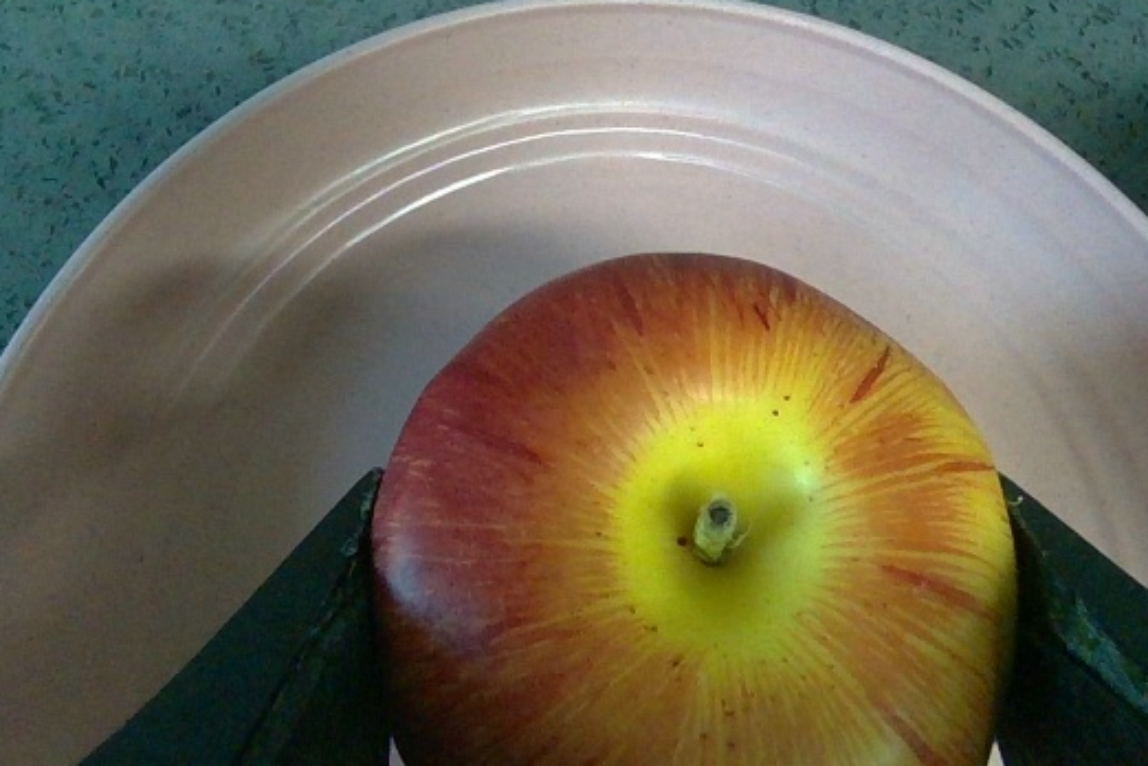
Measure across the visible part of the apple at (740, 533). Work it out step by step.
Actual size ≈ 6.1 cm
Endpoints: (372, 533), (1010, 533)
Size in the image = 1010 - 372 = 638 px
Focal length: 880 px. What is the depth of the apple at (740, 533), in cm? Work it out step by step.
Distance = focal length × actual size / size in the image = 880 × 6.1 / 638 = 8.4 cm
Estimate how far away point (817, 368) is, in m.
0.087
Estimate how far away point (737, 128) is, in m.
0.163
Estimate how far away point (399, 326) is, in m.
0.151
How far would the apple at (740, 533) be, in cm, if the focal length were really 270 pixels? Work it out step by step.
Distance = focal length × actual size / size in the image = 270 × 6.1 / 638 = 2.6 cm
